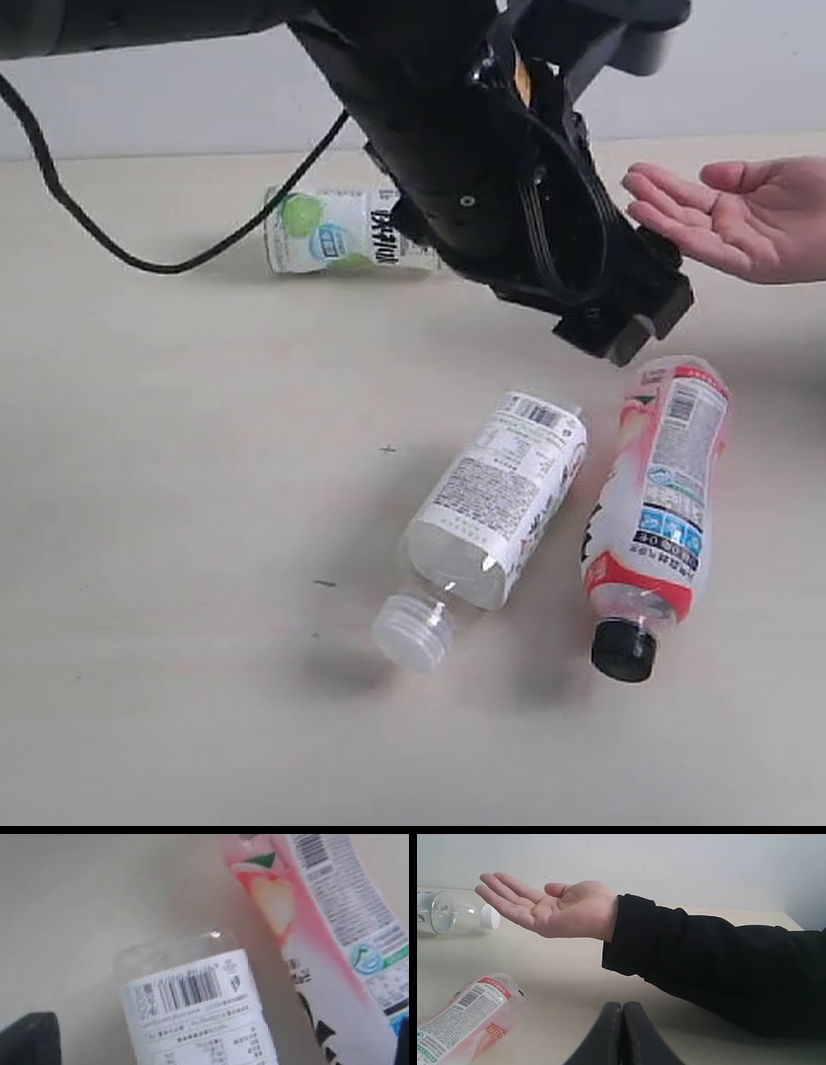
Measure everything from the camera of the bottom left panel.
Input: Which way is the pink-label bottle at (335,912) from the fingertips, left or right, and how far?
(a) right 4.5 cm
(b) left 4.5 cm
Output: (a) right 4.5 cm
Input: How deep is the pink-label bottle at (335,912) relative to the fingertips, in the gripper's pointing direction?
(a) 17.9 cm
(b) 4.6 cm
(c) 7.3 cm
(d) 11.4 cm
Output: (d) 11.4 cm
